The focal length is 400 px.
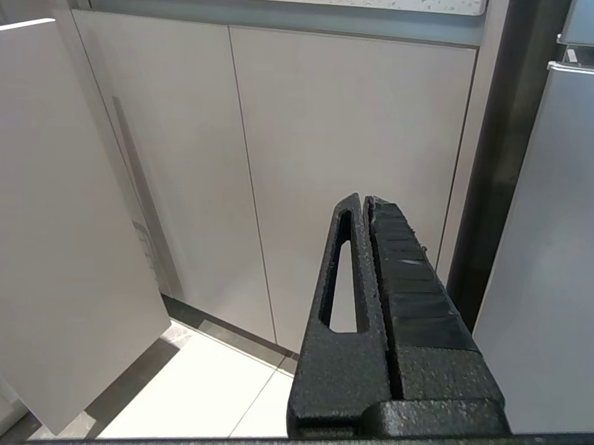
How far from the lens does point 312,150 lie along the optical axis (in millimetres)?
558

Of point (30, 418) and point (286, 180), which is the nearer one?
point (286, 180)

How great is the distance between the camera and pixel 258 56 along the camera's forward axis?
51.9cm

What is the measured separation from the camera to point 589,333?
1.257 feet

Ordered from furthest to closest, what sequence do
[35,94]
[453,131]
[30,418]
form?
[30,418] → [35,94] → [453,131]

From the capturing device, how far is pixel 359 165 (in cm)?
53.3

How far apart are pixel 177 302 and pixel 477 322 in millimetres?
876

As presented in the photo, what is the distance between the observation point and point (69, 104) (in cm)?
62.9

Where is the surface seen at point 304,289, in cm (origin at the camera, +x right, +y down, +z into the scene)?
(1.5, 12.7, 75.1)

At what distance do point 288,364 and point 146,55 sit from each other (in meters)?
0.74

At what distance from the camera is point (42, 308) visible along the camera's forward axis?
69.3cm

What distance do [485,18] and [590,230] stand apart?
0.743 feet

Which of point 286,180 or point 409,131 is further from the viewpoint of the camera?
point 286,180

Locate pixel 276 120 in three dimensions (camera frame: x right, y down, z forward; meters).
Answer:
(-0.028, -0.143, 0.562)

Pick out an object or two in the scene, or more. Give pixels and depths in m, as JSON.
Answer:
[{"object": "cabinet doors", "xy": [346, 160], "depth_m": 0.539}]

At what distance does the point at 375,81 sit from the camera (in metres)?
0.46

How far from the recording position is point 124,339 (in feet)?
2.85

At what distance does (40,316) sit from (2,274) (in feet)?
0.35
